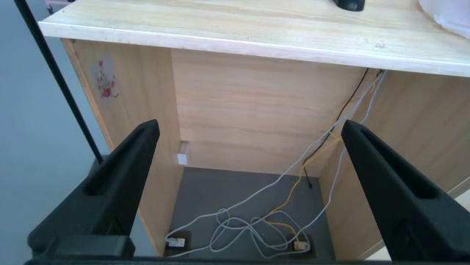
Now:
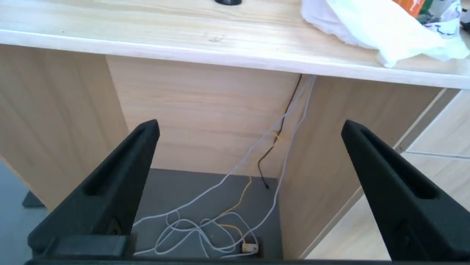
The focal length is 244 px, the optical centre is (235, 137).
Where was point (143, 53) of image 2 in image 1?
[341, 59]
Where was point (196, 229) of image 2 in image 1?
[248, 227]
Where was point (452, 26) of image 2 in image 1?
out of view
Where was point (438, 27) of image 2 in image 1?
out of view
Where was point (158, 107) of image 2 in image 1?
[213, 107]
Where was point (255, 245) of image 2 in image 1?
[307, 243]
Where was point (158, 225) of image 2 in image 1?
[209, 224]
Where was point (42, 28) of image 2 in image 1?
[240, 34]
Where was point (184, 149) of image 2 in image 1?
[232, 149]
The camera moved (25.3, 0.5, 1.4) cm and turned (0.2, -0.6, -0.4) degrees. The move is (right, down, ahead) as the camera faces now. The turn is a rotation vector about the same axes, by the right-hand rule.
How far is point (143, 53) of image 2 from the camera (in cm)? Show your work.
Match in image 1: (341, 59)
Lens distortion: small
Without the rotation = (341, 59) rotated by (-0.2, 0.6, 0.4) degrees = (344, 60)
Disparity in x = 344 - 143 = 201 px
Pixels from centre = 344 - 235 = 109 px
Depth = (focal length · move right - pixels from centre · move ahead) / disparity = (244 · 25.3 - 109 · 1.4) / 201 = (6173.2 - 152.6) / 201 = 6020.6 / 201 = 30.0 cm
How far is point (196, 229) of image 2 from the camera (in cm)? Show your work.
Match in image 1: (248, 227)
Lens distortion: small
Without the rotation = (248, 227) rotated by (-0.2, 0.6, 0.4) degrees = (250, 228)
Disparity in x = 250 - 196 = 54 px
Pixels from centre = 250 - 235 = 15 px
Depth = (focal length · move right - pixels from centre · move ahead) / disparity = (244 · 25.3 - 15 · 1.4) / 54 = (6173.2 - 21) / 54 = 6152.2 / 54 = 113.9 cm
